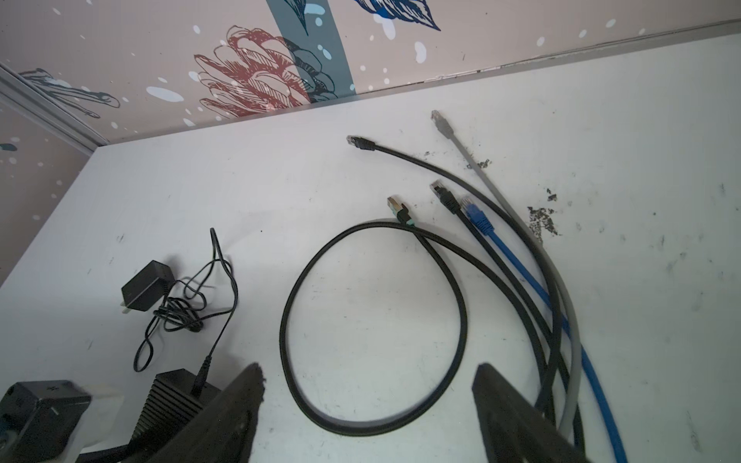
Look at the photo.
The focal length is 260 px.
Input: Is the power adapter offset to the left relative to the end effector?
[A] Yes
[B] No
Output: [A] Yes
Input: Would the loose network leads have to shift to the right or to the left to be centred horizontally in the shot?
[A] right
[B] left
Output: [B] left
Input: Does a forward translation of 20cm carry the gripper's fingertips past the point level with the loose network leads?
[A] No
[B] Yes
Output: [B] Yes
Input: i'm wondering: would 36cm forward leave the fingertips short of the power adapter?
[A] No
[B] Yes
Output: [A] No
